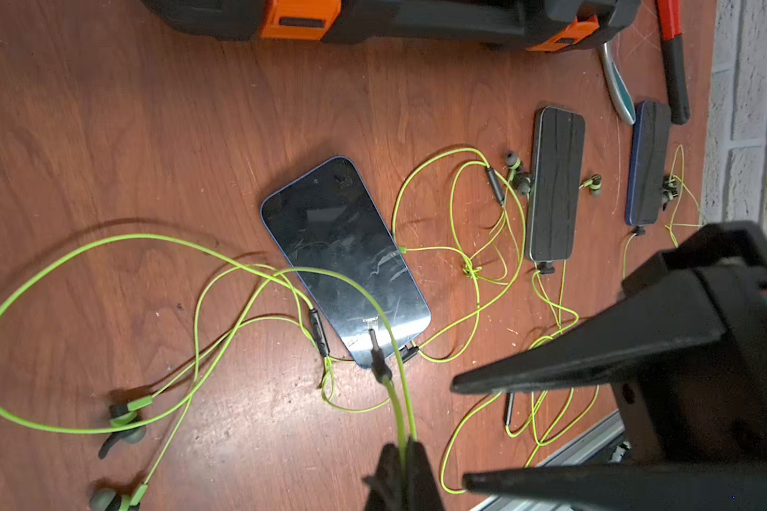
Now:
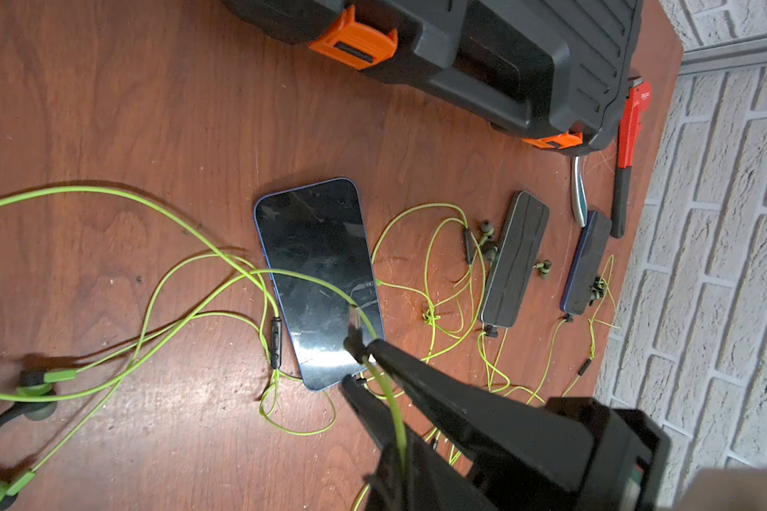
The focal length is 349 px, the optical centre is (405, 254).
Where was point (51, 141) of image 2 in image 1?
[68, 207]
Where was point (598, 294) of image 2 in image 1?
[671, 194]
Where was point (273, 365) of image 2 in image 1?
[323, 353]
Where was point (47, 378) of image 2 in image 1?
[131, 407]
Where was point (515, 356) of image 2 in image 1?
[583, 287]
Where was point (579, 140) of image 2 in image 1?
[595, 24]
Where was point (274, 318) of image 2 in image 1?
[310, 311]
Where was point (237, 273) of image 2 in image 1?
[263, 279]
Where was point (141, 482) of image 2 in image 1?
[237, 477]
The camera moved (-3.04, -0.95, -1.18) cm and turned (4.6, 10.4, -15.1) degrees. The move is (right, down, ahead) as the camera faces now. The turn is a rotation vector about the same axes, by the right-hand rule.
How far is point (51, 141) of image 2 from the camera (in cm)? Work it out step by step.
In image 1: (68, 207)
Lens distortion: small
With the camera's turn undone = (68, 207) rotated by (-4.6, -10.4, 15.1) degrees = (-44, 115)
Shift in x = -44 - 51 = -95 px
Pixels from centre = -44 - 405 = -449 px
Depth = (focal length × move right - pixels from centre × move ahead) / shift = (349 × (-3.04) - (-449) × (-1.18)) / (-95) = (-1060.96 - 529.82) / (-95) = -1590.78 / (-95) = 16.7 cm
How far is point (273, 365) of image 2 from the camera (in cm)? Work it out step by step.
In image 1: (323, 353)
Lens distortion: small
With the camera's turn undone = (323, 353) rotated by (-4.6, -10.4, 15.1) degrees = (220, 356)
Shift in x = 220 - 273 = -53 px
Pixels from centre = 220 - 405 = -185 px
Depth = (focal length × move right - pixels from centre × move ahead) / shift = (349 × (-3.04) - (-185) × (-1.18)) / (-53) = (-1060.96 - 218.3) / (-53) = -1279.26 / (-53) = 24.1 cm
